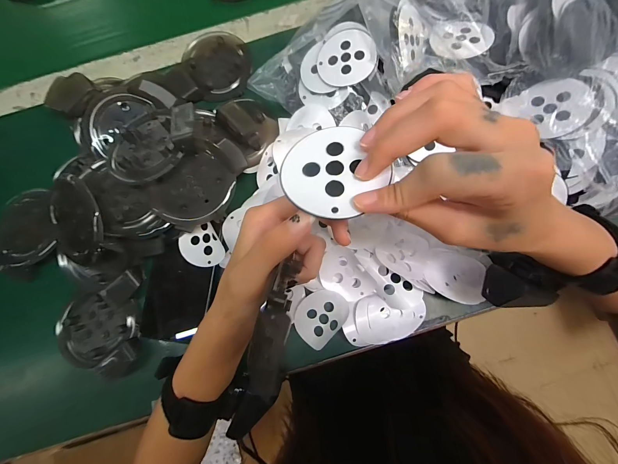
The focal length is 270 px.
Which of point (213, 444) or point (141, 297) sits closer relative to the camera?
point (141, 297)

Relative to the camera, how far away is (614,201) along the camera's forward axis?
25.2 centimetres

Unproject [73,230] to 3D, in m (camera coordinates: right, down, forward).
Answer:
(-0.231, -0.001, 0.269)

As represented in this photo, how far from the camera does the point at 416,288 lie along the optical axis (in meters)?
0.27

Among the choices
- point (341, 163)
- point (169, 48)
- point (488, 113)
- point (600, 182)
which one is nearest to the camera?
point (488, 113)

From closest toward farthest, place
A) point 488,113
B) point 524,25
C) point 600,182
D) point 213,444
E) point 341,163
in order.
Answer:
point 488,113, point 341,163, point 600,182, point 524,25, point 213,444

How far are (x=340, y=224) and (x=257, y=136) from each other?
197 mm

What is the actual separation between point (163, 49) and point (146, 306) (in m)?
0.32

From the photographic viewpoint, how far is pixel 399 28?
264 millimetres

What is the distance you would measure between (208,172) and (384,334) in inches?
9.66

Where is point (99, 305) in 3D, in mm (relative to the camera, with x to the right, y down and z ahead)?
(-225, 79, 295)

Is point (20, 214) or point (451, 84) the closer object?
point (451, 84)

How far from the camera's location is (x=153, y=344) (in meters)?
0.31

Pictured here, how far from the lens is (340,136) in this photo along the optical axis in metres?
0.16

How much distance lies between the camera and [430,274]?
29.0cm

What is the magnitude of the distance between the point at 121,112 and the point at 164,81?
6.2 centimetres

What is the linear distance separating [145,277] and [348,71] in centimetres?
31.1

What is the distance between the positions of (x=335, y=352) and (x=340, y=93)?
273 mm

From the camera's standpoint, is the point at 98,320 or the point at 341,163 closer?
the point at 341,163

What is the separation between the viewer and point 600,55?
0.847 feet

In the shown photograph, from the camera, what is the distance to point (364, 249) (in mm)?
282

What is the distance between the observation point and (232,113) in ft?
1.01

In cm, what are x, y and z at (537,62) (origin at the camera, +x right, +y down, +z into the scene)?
(21.9, -16.3, 26.3)
